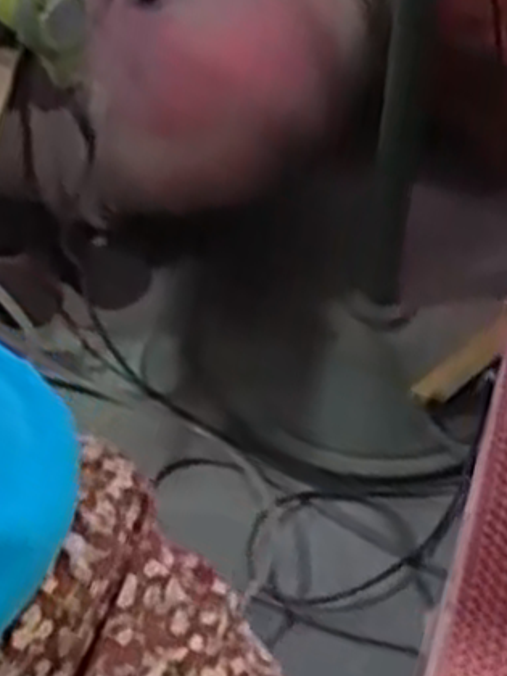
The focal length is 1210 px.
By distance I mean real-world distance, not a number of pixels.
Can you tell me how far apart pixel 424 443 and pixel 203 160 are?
36.7cm

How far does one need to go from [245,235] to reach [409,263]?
189 mm

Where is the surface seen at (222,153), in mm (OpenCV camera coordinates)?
(-28, -173, 1169)

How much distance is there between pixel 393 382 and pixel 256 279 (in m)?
0.210

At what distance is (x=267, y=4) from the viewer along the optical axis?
1.139 m

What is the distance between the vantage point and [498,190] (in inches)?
53.15

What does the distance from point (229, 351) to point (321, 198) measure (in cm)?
20.2

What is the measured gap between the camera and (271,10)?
1140 millimetres

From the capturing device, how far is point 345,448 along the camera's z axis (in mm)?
1277

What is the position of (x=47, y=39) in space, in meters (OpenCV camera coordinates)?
(-0.158, -0.230, 0.982)

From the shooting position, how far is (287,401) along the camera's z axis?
4.328 ft

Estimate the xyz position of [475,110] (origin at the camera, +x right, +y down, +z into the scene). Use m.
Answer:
(0.247, -0.251, 1.351)

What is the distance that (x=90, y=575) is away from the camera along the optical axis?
0.335 m

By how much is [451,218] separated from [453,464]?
0.288 m

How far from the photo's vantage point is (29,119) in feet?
3.593

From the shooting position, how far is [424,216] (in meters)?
1.374

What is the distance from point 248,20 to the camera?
1.141 metres
